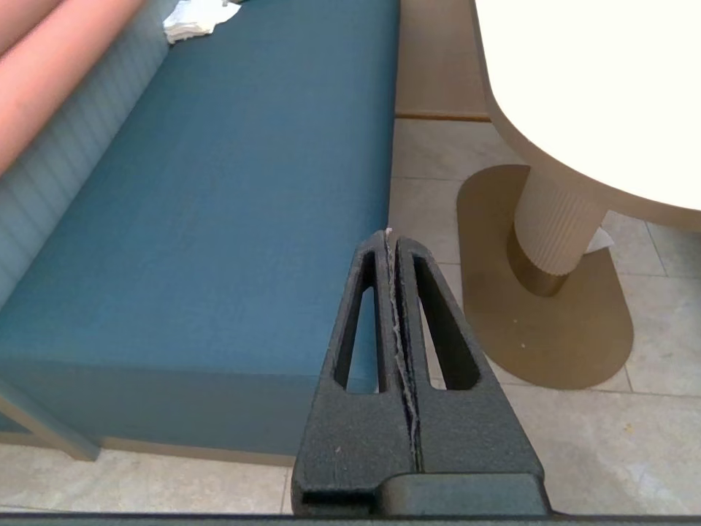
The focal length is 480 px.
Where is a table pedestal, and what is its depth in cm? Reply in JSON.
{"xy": [545, 309], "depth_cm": 112.2}
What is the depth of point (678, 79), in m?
0.427
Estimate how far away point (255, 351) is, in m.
0.549
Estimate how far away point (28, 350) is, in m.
0.558
